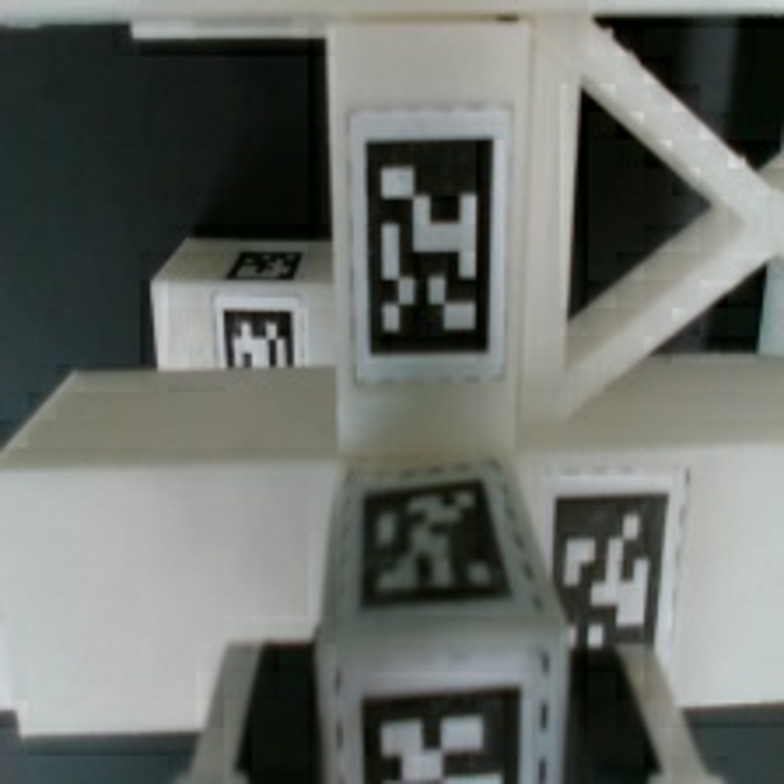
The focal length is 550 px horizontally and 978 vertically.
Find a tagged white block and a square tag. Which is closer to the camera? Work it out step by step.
Tagged white block: at (442, 638), depth ≈ 6.2 cm
Square tag: at (428, 190), depth ≈ 8.6 cm
Compare the depths: 6.2 < 8.6
Closer to the camera: tagged white block
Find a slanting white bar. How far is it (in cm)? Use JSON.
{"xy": [715, 250], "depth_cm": 9.7}
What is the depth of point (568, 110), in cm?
9.2
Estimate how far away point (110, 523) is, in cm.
9.4
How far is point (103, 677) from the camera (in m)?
0.099
